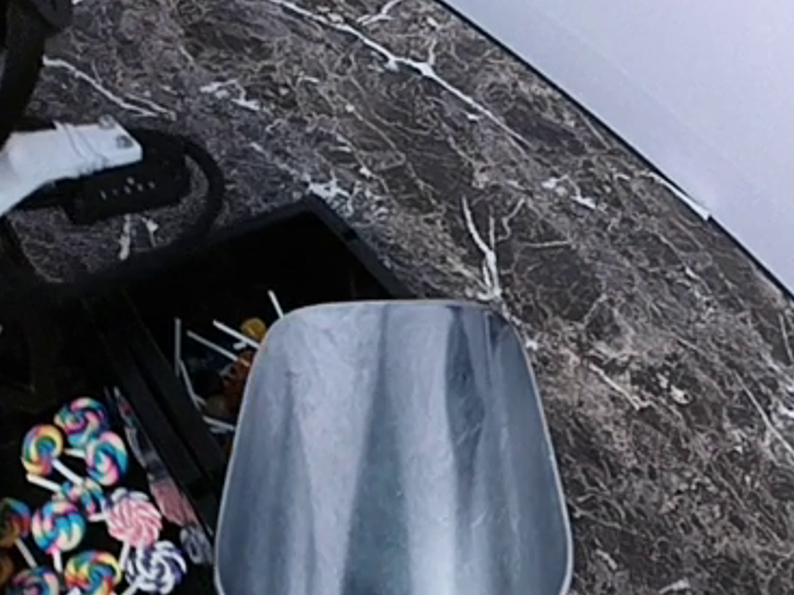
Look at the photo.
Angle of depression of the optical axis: 53 degrees
